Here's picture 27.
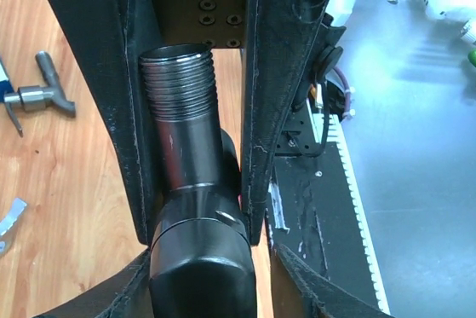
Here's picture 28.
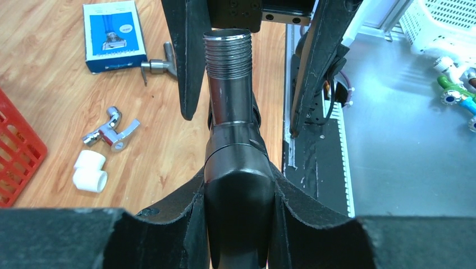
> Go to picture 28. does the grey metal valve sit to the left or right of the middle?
left
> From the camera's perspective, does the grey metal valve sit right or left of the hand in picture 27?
left
